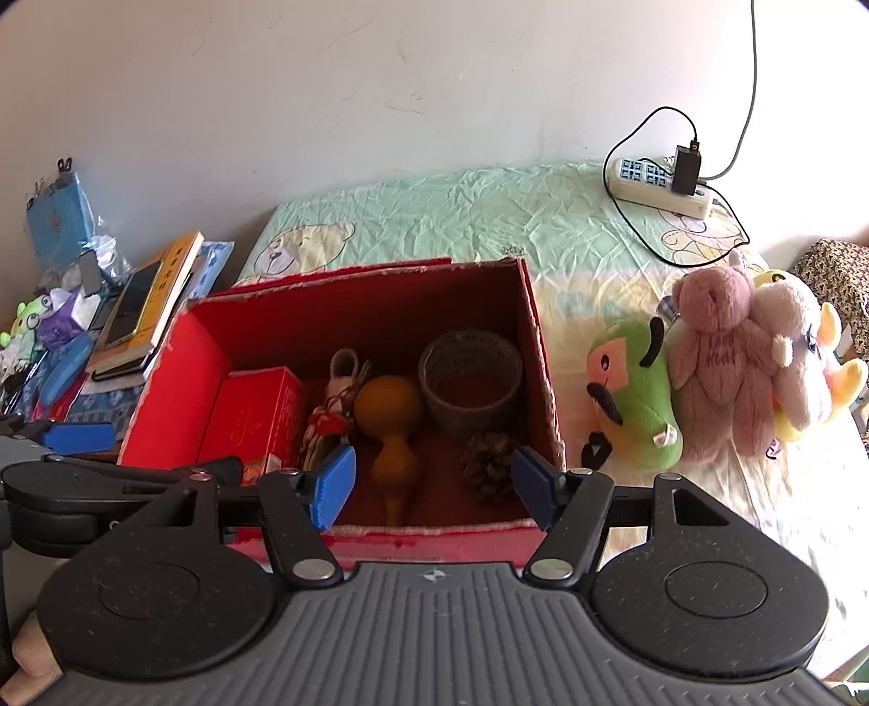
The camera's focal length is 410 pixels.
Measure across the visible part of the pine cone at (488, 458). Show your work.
Actual size ~ 5.2 cm
Edge pixels: (482, 499), (493, 432)
Apparent size = sqrt((493 - 482)**2 + (499 - 432)**2) = 68 px
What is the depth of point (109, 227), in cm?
63.7
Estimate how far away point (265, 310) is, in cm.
32.5
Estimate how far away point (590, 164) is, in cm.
62.2
